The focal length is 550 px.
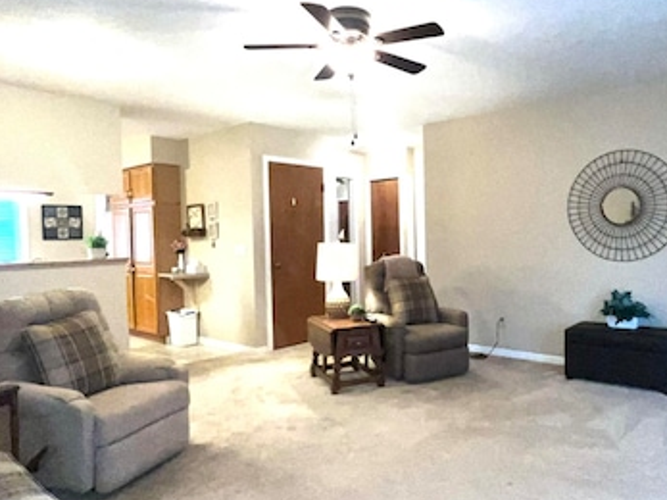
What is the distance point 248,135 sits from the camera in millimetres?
6179

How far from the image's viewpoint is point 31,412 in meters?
2.95

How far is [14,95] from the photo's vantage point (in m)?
4.87

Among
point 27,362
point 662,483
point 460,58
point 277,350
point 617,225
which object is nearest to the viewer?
point 662,483

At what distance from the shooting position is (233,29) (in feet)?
11.2

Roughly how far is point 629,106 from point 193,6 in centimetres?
356

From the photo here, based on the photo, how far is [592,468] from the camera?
9.11ft

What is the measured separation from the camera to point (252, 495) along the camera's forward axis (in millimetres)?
2812

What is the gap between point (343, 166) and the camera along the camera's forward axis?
721cm

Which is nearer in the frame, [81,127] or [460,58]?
[460,58]

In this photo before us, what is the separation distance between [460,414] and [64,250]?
12.0ft

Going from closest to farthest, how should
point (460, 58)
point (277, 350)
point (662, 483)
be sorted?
point (662, 483), point (460, 58), point (277, 350)

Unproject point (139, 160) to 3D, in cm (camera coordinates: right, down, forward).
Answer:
(-232, -111, 727)

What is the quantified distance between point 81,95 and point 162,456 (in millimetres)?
3347

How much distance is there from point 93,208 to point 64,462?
291 centimetres

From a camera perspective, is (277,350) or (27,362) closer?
(27,362)

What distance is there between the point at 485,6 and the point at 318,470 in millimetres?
2690

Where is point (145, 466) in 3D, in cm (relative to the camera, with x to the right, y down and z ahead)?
(-96, 114, 310)

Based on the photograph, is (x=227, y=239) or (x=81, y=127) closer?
(x=81, y=127)

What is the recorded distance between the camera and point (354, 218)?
295 inches

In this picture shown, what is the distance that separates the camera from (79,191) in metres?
5.23

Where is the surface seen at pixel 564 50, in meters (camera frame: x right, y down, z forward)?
(1.60, -1.38, 3.58)

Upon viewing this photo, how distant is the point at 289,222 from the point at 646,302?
12.8ft
